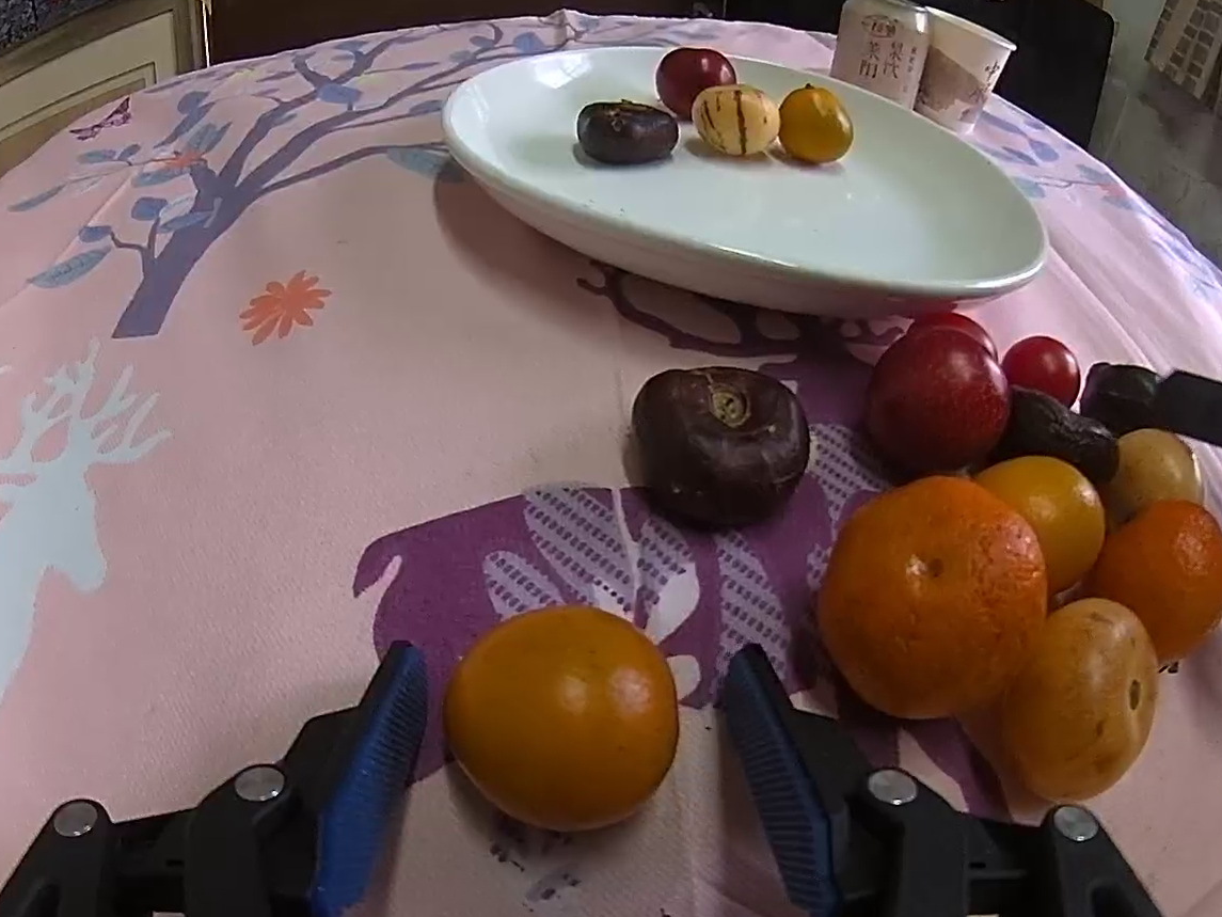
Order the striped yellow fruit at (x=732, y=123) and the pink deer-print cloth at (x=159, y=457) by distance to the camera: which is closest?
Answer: That's the pink deer-print cloth.
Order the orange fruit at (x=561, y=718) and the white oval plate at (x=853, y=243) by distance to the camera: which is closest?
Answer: That's the orange fruit.
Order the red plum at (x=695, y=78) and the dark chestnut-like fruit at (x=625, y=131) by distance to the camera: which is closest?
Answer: That's the dark chestnut-like fruit.
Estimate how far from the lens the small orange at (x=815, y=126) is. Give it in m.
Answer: 0.251 m, roughly.
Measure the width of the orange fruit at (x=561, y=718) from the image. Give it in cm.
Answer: That'd be about 3.7 cm.
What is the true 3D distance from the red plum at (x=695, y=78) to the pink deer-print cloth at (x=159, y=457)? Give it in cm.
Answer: About 28.7 cm, straight-line.
